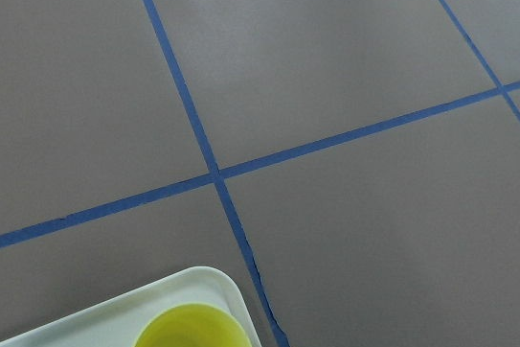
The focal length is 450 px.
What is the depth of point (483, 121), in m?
0.533
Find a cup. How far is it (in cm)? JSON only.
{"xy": [192, 335], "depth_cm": 32.1}
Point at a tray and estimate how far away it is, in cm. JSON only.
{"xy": [96, 337], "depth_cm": 32.4}
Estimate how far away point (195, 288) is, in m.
0.358
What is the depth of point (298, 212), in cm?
41.5
